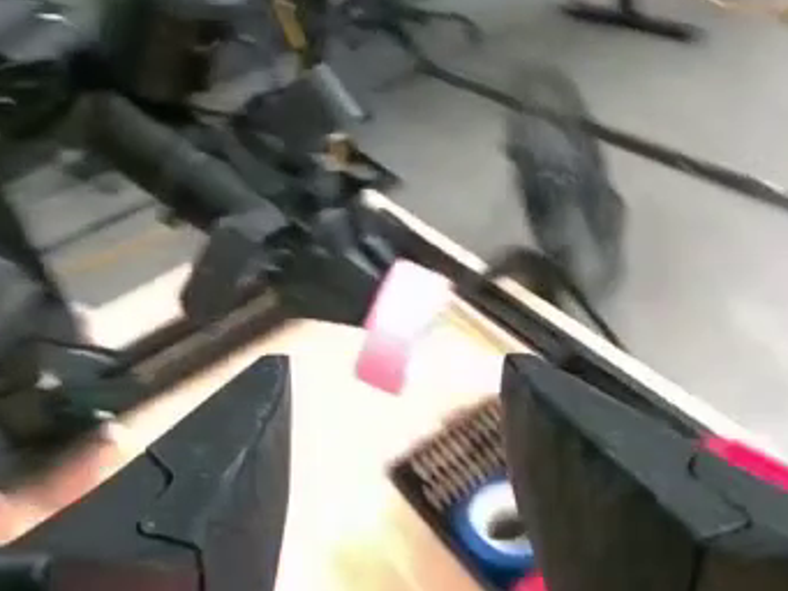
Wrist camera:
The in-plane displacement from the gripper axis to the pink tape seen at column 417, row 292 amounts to 0.031 m to the right and 0.100 m down.
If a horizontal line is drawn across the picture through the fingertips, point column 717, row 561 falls below it.
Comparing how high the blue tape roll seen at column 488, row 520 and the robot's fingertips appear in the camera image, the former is lower.
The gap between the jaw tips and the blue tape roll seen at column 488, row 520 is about 0.377 m.
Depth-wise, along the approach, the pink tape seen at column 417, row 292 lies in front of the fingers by 0.263 m.
